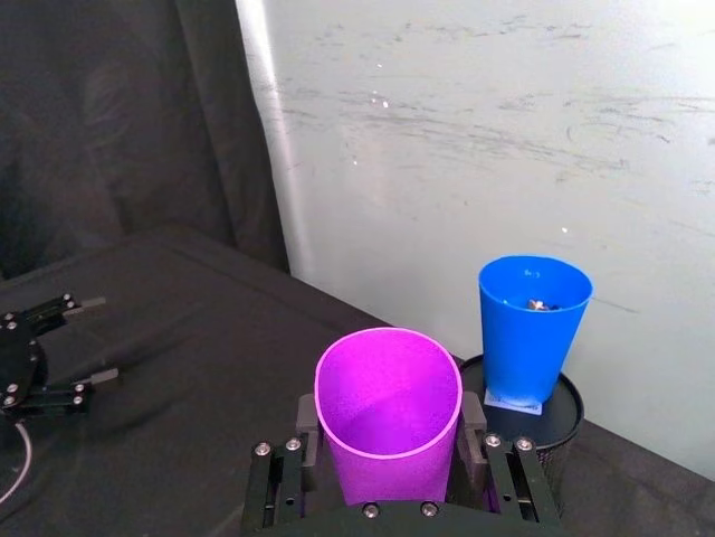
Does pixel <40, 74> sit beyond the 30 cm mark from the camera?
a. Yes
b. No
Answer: a
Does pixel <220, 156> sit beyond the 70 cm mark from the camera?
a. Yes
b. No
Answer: a
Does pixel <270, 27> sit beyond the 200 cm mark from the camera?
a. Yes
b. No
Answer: b
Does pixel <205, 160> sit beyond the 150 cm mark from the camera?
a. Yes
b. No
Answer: b
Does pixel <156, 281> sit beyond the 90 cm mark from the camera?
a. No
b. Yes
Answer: a
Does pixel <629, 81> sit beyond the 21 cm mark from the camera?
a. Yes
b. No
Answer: a
